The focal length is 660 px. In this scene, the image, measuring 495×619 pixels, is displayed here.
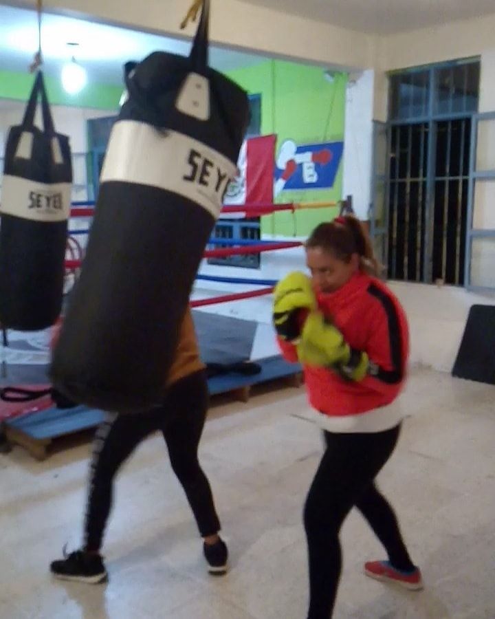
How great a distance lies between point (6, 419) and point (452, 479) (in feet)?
7.31

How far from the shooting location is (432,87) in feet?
17.2

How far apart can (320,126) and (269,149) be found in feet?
1.78

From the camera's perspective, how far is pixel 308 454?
3381 millimetres

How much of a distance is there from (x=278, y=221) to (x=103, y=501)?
495 cm

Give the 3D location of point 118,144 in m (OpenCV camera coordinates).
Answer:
(-0.27, -0.34, 1.37)

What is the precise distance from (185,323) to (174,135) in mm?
814

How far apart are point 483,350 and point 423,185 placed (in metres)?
1.46

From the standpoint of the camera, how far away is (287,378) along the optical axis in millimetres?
4668

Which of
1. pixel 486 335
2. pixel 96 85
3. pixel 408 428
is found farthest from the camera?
pixel 96 85

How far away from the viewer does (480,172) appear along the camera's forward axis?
15.8 ft

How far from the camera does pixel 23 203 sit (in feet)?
8.36

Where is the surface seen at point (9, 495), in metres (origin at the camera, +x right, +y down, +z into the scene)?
(-1.05, 0.82, 2.91)

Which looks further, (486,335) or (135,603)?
(486,335)

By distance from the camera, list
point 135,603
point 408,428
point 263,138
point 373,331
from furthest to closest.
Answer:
point 263,138 > point 408,428 > point 135,603 > point 373,331

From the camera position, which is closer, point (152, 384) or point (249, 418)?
point (152, 384)

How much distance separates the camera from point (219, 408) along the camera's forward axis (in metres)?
4.14

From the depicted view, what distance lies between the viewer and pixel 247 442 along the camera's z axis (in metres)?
3.56

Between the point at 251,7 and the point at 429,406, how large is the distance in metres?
2.91

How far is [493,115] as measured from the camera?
472 centimetres

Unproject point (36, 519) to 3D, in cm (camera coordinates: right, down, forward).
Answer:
(-86, 85, 270)

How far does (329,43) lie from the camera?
16.7ft

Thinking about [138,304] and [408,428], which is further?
[408,428]
